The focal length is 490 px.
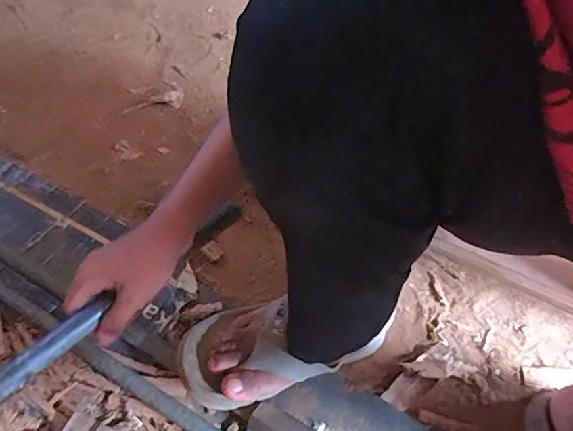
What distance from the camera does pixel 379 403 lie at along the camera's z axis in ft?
1.96

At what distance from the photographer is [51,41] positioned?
960 millimetres

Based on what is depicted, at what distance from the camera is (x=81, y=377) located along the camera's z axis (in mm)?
562

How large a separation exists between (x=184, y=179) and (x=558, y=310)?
0.56m

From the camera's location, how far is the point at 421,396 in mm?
609

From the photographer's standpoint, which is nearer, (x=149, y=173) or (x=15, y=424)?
(x=15, y=424)

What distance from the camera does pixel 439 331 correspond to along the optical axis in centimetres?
67.3

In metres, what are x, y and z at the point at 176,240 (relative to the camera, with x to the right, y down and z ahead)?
(-0.112, 0.026, 0.481)

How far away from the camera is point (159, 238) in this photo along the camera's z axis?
1.572 ft

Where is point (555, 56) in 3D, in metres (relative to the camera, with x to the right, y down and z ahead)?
(0.122, -0.072, 0.235)

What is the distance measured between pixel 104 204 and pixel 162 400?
1.107 ft

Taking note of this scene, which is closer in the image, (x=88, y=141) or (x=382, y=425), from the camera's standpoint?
(x=382, y=425)

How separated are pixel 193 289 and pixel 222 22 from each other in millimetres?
630

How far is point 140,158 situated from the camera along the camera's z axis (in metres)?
0.81

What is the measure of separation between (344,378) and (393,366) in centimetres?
7.1

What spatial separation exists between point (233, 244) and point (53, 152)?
13.75 inches

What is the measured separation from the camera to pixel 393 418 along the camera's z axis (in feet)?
1.92

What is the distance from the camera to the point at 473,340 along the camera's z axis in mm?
670

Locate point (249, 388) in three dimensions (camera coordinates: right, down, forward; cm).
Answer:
(-4.2, 19.0, 52.2)

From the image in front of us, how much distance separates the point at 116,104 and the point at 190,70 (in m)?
0.16
